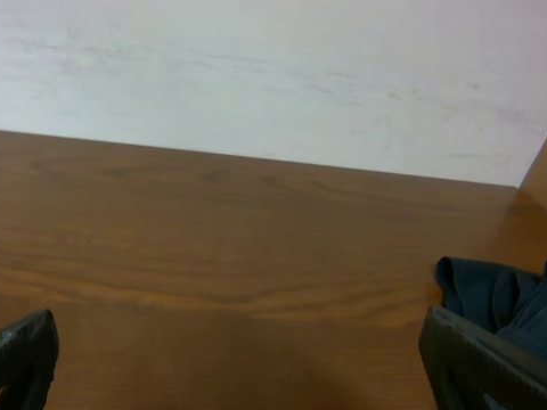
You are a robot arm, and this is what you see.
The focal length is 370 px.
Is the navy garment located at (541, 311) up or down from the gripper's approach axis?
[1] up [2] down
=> 2
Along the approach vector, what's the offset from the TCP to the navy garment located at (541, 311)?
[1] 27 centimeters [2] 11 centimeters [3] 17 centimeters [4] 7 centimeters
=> 3
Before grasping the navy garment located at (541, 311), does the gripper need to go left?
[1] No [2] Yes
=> 1
